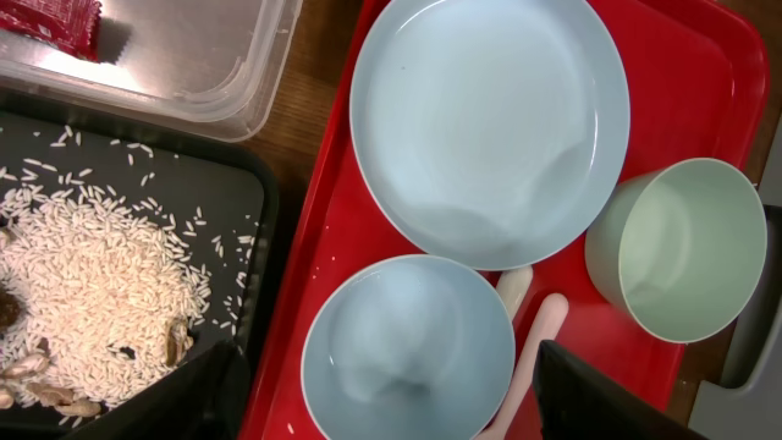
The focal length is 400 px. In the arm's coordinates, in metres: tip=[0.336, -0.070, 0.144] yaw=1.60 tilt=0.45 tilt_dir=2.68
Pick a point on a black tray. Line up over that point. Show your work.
Black tray: at (218, 179)
Spot straight below the gripper: (333, 260)
Error right in the image ≈ -0.066 m
Error up in the image ≈ 0.049 m
Image right, in the arm's axes = (cos(yaw), sin(yaw)) = (cos(1.60), sin(1.60)) = (-0.029, 1.000)
Image up, in the arm's axes = (-sin(yaw), cos(yaw)) = (-1.000, -0.029)
Move = error right × image right + error up × image up = -0.066 × (-0.029, 1.000) + 0.049 × (-1.000, -0.029) = (-0.047, -0.067) m
New position = tip + move = (0.336, -0.070) + (-0.047, -0.067) = (0.289, -0.137) m
Length of the move = √((-0.047)² + (-0.067)²) = 0.082 m
Lined up to begin with (within 0.02 m)? 0.082 ≥ 0.02, so no
